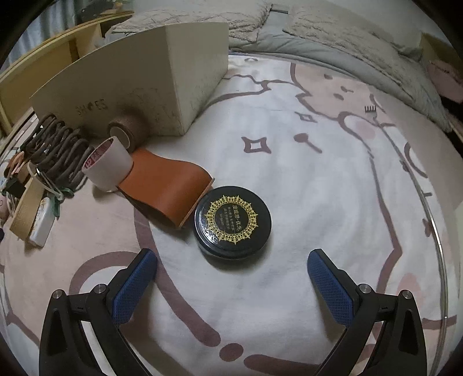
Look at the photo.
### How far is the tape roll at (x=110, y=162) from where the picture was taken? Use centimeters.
About 11.4 cm

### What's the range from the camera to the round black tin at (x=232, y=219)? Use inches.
About 4.1 in

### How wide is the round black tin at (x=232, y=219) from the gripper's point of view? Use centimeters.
About 4.6 cm

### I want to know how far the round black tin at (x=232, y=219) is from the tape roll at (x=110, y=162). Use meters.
About 0.105 m

